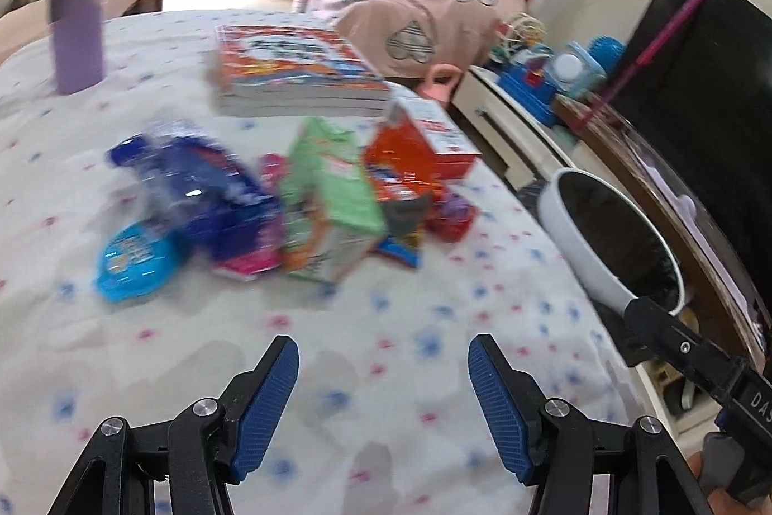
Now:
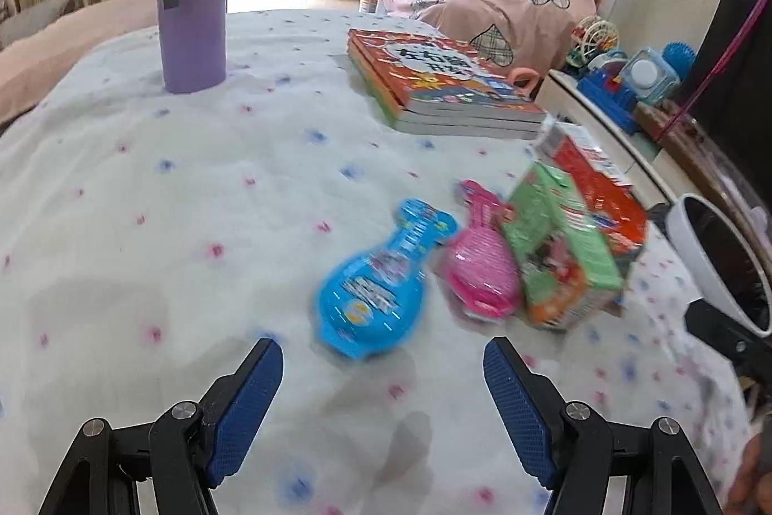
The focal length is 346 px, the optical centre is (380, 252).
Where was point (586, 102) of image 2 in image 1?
[504, 96]
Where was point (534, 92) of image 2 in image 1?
[454, 89]
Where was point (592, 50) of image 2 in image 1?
[516, 46]
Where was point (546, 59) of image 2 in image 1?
[468, 55]
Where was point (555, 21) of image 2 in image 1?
[480, 18]
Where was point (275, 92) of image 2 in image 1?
[133, 89]
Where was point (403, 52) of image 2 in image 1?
[257, 43]
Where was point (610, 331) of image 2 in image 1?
[410, 301]
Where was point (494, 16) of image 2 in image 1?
[415, 13]
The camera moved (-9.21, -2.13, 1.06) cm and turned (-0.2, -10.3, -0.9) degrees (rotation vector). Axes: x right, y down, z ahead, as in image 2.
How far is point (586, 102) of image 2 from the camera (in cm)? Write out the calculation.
Match in image 1: (504, 96)
Lens distortion: too large to triangulate
Depth by eye ≈ 101.2 cm
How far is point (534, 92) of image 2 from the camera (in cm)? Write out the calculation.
Match in image 1: (454, 89)
Lens distortion: too large to triangulate
Depth by eye ≈ 129.3 cm
